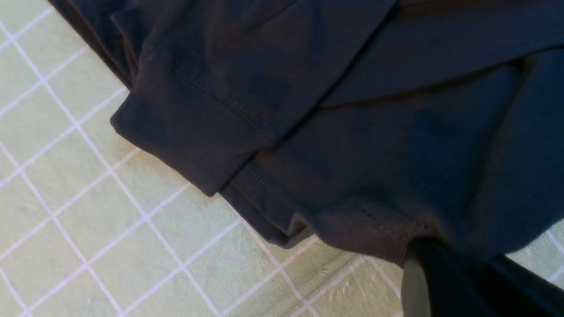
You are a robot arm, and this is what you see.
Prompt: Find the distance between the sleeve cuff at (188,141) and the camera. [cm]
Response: roughly 26.7 cm

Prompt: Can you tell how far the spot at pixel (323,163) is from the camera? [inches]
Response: roughly 10.2 in

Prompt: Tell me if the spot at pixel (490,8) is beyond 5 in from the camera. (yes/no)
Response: yes

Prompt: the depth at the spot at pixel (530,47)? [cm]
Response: roughly 24.2 cm

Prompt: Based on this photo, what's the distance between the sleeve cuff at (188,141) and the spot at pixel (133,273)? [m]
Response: roughly 0.091 m

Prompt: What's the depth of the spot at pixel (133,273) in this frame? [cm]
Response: roughly 27.0 cm

